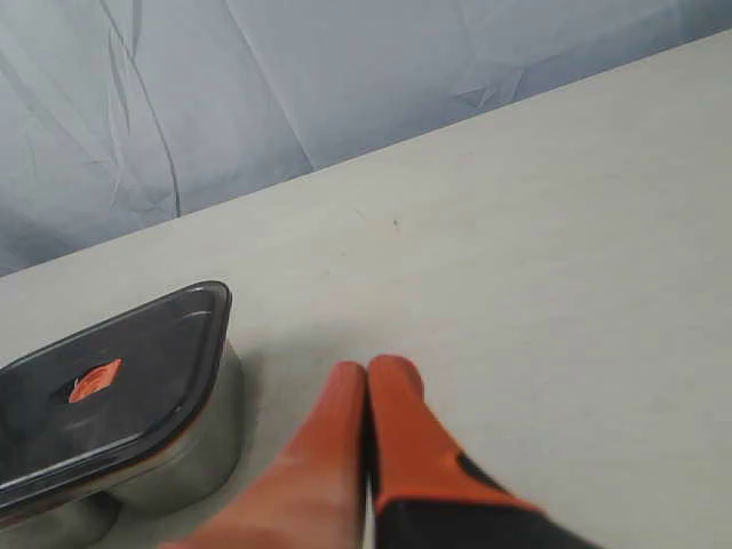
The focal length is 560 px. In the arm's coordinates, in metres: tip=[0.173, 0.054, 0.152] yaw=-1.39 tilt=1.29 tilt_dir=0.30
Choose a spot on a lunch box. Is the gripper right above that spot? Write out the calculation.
Lunch box: at (182, 447)
Where the gripper would land: below the picture
Error right in the picture ~ -0.157 m
Error up in the picture ~ 0.107 m
Picture right, in the arm's axes = (cos(yaw), sin(yaw)) = (cos(-1.39), sin(-1.39)) = (0.180, -0.984)
Picture up, in the arm's axes = (-sin(yaw), cos(yaw)) = (0.984, 0.180)
Move = error right * picture right + error up * picture up = -0.157 * (0.180, -0.984) + 0.107 * (0.984, 0.180) = (0.077, 0.174) m
Goal = tip + move = (0.173, 0.054) + (0.077, 0.174) = (0.250, 0.228) m
Distance to move = sqrt(0.077**2 + 0.174**2) = 0.190 m
Lined up (within 0.02 m)? 0.190 >= 0.02, so no
